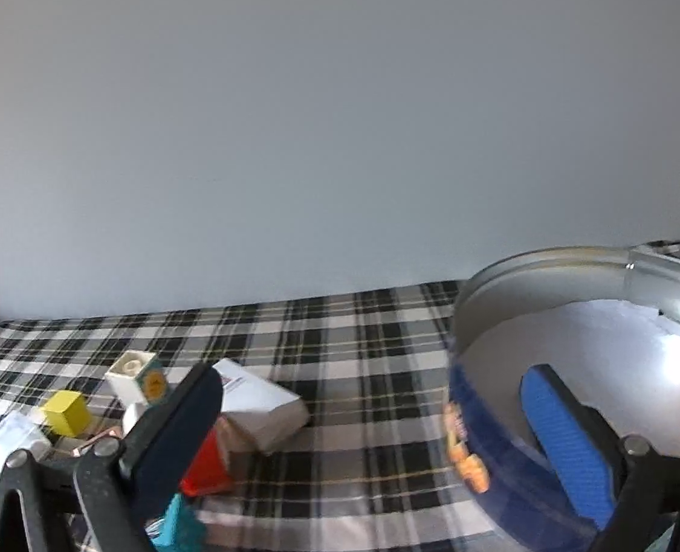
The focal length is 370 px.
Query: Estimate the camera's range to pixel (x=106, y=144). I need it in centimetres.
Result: about 33 cm
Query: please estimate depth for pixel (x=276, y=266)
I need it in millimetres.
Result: about 382 mm
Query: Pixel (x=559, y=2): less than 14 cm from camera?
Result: no
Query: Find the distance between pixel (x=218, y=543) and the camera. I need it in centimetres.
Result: about 15 cm
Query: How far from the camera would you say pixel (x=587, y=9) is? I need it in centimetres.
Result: about 26 cm
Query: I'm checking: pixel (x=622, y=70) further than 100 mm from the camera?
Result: yes
